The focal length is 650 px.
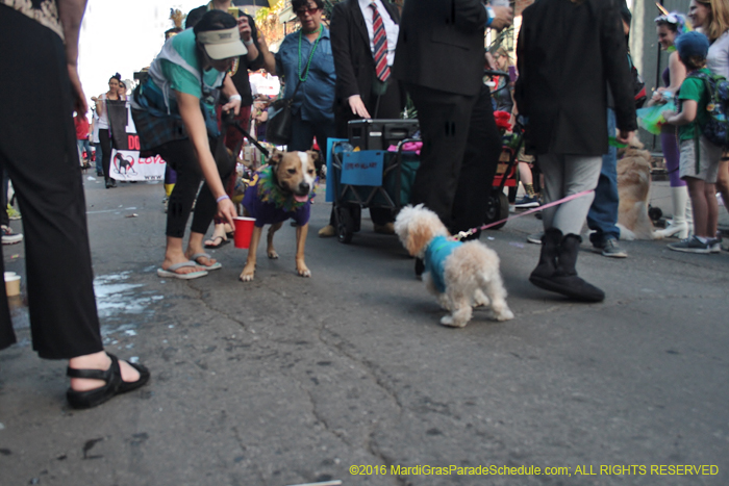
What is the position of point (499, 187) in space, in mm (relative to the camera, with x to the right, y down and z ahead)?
(1280, -524, 6141)

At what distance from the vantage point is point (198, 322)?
3271 millimetres

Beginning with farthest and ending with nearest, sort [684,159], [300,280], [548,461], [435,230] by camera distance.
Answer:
[684,159]
[300,280]
[435,230]
[548,461]

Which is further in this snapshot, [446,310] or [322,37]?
[322,37]

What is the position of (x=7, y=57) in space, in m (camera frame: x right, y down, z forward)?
(-1.10, -0.57, 2.00)

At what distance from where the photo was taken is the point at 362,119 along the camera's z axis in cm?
570

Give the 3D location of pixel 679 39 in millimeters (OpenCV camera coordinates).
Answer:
(2656, -1721, 5453)

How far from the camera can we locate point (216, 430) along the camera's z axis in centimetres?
206

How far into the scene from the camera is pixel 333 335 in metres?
3.03

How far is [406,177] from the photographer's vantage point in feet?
16.3

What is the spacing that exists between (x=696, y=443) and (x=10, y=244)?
5.88 m

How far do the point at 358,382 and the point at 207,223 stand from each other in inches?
102

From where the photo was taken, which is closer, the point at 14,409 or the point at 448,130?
the point at 14,409

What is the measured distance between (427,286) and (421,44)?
1.46 meters

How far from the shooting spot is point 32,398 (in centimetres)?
233

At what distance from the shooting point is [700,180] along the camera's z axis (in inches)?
213

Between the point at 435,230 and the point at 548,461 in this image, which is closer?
the point at 548,461

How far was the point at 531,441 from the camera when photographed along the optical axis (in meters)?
1.98

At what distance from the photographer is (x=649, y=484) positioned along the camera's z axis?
1749 millimetres

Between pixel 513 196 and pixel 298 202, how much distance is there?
16.9 feet

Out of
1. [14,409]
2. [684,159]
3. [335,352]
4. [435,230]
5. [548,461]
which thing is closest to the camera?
[548,461]

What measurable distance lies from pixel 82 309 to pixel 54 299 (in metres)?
0.09

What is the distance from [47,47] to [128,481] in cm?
137
